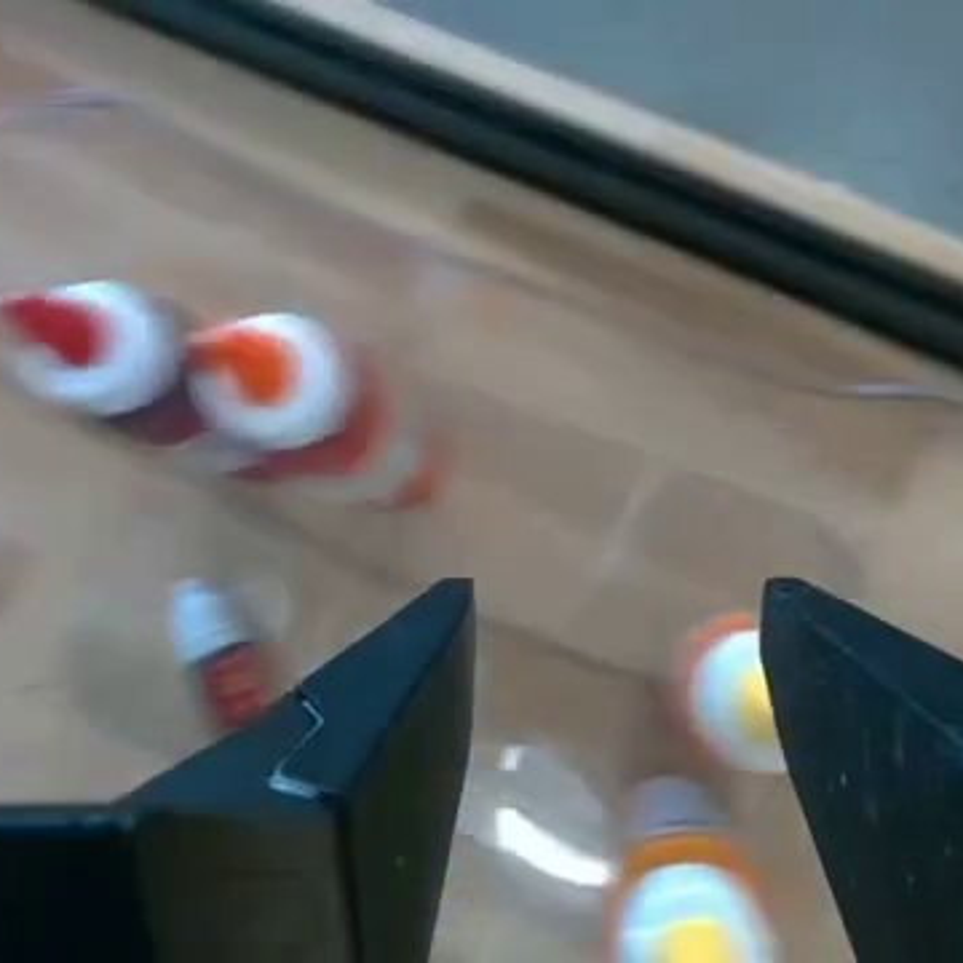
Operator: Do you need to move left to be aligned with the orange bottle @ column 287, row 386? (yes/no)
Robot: yes
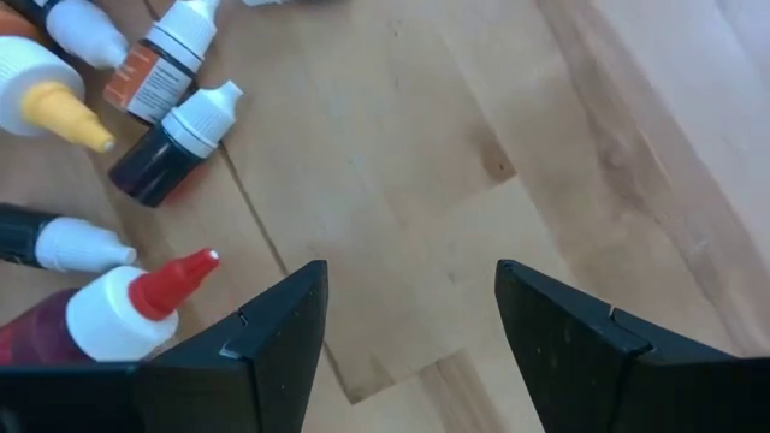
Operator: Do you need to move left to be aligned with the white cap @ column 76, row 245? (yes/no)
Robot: yes
